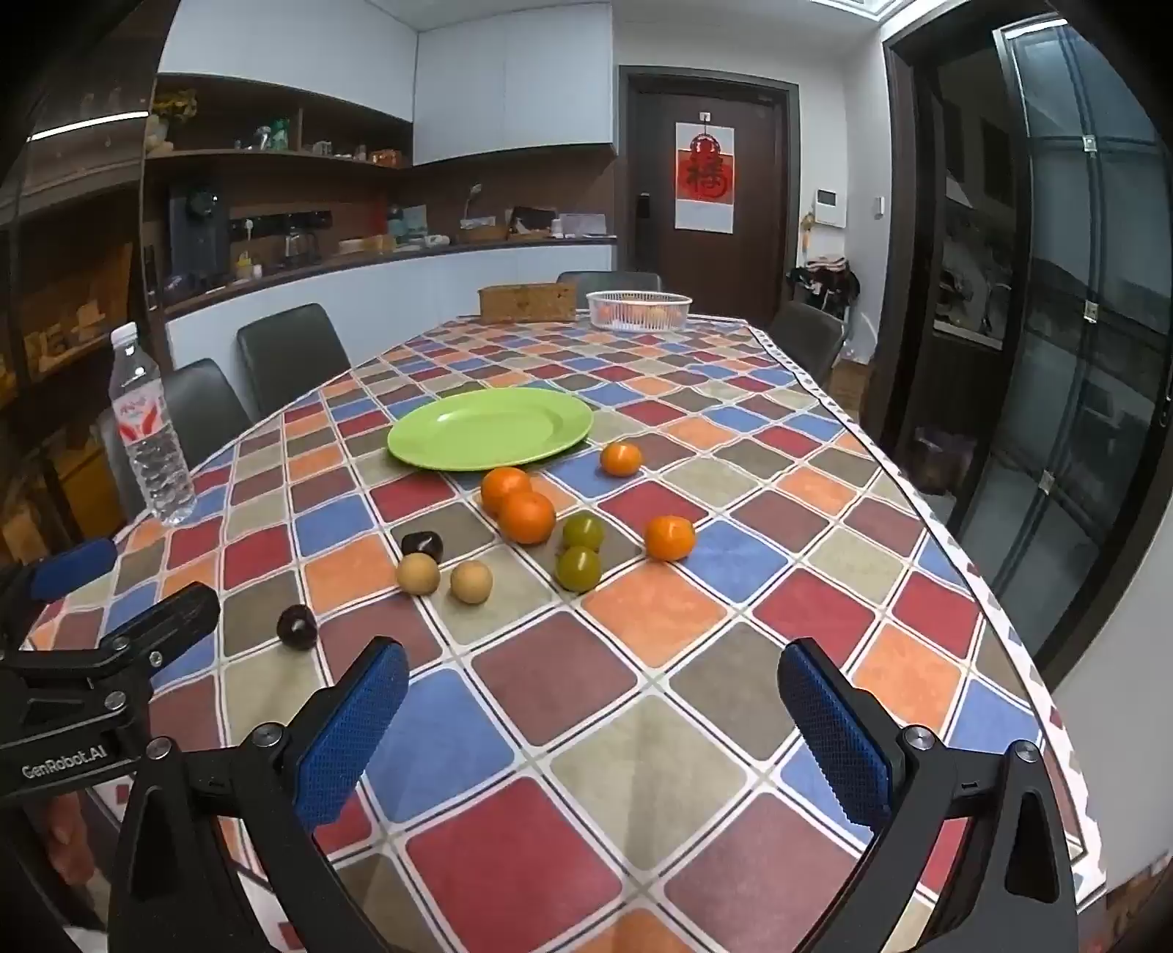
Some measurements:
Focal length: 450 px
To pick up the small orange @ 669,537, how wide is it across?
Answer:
3.4 centimeters
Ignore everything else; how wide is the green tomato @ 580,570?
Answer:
2.7 centimeters
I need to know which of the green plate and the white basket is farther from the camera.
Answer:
the white basket
